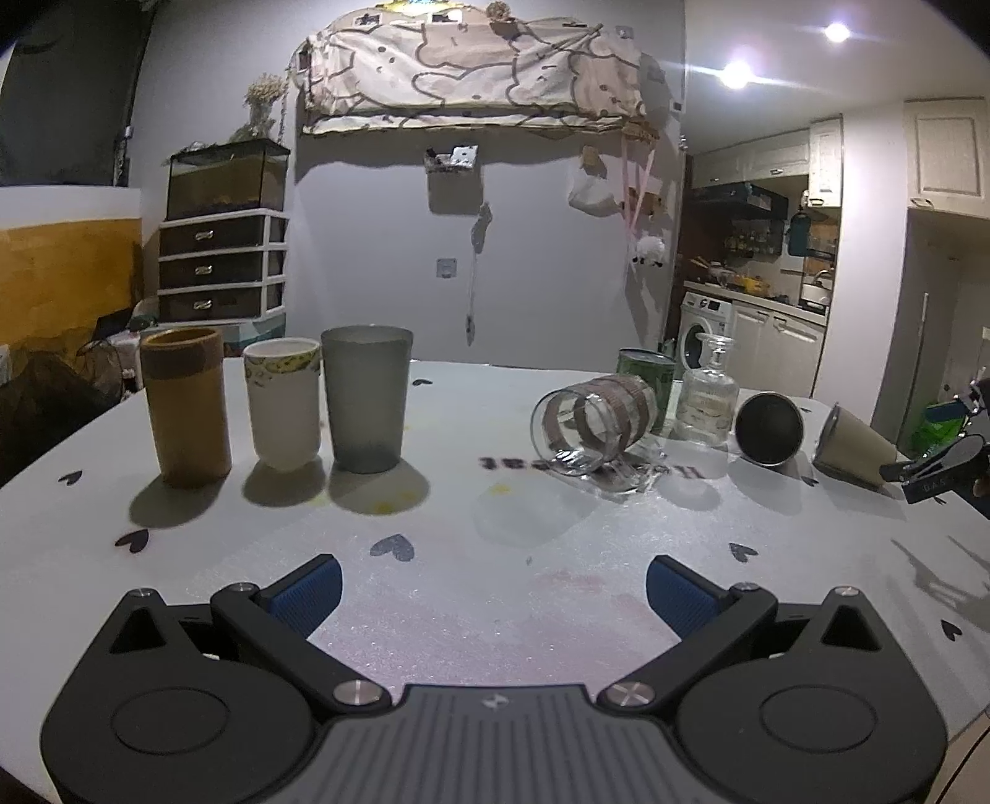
Does the white cup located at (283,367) appear somewhere other than right of the photo's centre? yes
Which half of the picture (left or right) would you mask so that the white cup disappears? left
